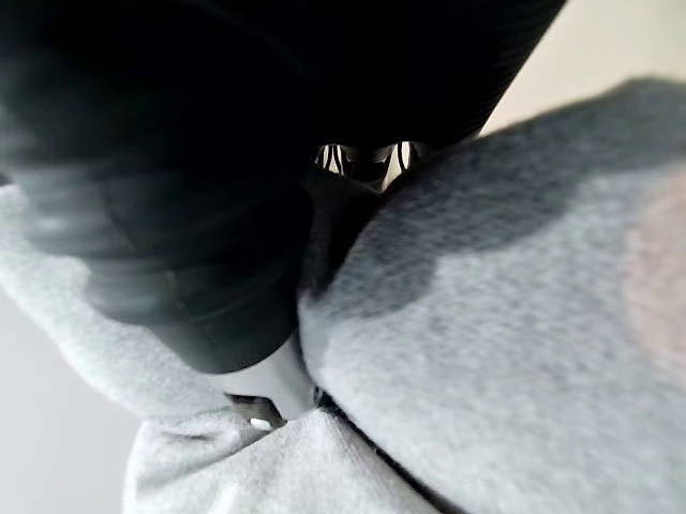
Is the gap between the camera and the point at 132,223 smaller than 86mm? yes
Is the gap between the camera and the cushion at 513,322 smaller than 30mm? no
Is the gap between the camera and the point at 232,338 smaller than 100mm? yes
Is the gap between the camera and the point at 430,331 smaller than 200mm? yes
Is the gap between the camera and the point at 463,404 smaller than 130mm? yes
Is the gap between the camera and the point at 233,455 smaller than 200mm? yes
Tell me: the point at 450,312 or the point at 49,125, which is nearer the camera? point at 49,125
